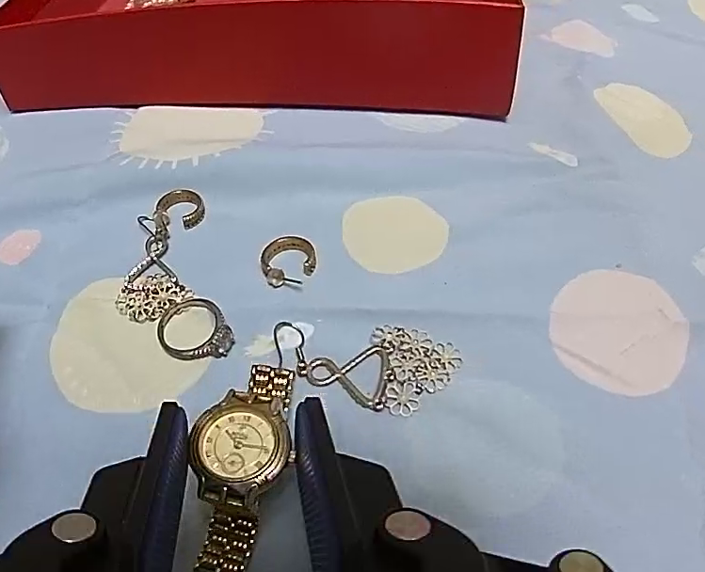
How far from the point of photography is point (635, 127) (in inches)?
8.75

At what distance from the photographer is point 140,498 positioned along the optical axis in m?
0.082

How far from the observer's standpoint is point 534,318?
169 millimetres

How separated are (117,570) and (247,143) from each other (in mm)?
180

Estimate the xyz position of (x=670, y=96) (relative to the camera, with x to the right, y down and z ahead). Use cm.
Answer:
(15.6, -8.6, 23.7)

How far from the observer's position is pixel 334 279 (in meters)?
0.179

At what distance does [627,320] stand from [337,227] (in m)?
0.100

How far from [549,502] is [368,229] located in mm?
104

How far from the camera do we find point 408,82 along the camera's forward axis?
217mm

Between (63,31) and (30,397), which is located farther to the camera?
(63,31)

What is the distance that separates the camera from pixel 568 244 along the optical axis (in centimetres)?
18.6

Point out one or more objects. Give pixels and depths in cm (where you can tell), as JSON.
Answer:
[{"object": "silver ring", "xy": [196, 329]}, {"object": "gold watch", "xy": [242, 444], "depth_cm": 11.6}, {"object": "red tray", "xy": [257, 64], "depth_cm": 21.6}]

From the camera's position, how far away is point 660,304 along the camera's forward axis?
0.556ft

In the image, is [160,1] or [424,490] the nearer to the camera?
[424,490]

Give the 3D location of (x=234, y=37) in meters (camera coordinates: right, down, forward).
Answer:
(-0.043, -0.096, 0.206)

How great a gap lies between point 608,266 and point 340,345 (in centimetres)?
9.3

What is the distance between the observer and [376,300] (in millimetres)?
174

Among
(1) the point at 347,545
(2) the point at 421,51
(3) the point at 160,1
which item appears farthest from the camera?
(3) the point at 160,1
